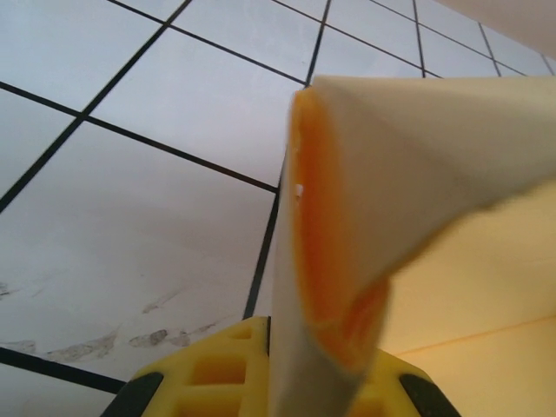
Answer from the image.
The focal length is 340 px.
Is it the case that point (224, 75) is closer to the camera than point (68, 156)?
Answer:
No.
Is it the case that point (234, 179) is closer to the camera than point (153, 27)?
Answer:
Yes.
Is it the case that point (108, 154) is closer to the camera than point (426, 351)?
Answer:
No.
